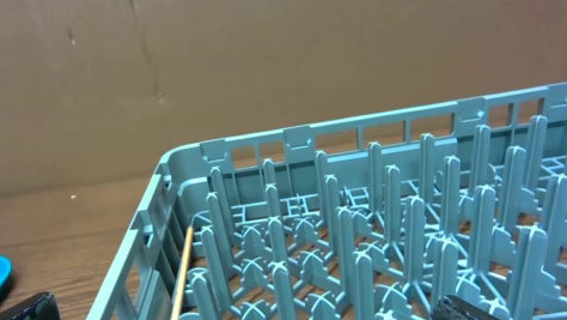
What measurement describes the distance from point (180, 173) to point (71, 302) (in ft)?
0.573

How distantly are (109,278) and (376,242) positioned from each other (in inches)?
10.12

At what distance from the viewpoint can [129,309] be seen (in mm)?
250

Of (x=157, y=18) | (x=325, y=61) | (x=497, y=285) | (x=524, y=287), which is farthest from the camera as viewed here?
(x=325, y=61)

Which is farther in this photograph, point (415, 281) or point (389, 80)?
point (389, 80)

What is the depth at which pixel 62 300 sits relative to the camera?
373 mm

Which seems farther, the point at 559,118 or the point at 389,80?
the point at 389,80

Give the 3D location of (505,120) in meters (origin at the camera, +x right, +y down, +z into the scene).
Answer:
(0.252, -0.045, 0.471)

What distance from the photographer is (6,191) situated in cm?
62.8

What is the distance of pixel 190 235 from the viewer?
1.353ft

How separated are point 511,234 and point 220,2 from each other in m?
0.443

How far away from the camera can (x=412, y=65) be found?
1.981ft

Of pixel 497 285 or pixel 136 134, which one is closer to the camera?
pixel 497 285

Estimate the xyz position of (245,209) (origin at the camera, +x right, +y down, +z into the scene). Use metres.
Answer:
(-0.046, 0.058, 0.458)

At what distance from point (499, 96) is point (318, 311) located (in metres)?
0.300

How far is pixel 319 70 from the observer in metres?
0.592

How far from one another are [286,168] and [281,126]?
0.186 m

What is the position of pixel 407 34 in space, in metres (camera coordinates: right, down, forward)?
(0.176, -0.181, 0.584)

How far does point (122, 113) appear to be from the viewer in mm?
589

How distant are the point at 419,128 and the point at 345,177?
0.767ft

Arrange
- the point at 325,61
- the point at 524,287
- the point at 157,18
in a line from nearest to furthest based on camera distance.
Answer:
the point at 524,287 < the point at 157,18 < the point at 325,61

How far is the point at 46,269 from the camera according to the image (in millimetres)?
424

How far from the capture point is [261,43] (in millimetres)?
567
